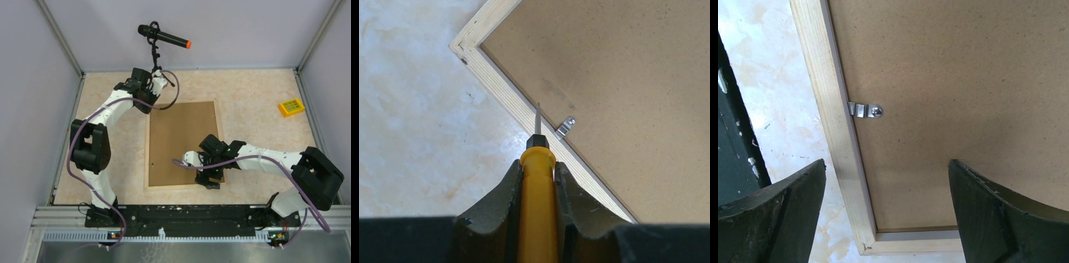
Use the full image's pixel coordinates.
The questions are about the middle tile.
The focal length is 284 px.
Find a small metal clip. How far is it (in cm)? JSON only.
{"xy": [565, 127], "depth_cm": 22.8}
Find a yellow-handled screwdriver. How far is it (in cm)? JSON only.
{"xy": [539, 217], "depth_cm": 10.0}
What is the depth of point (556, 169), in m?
0.131
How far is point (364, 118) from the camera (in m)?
0.264
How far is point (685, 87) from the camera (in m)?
0.204
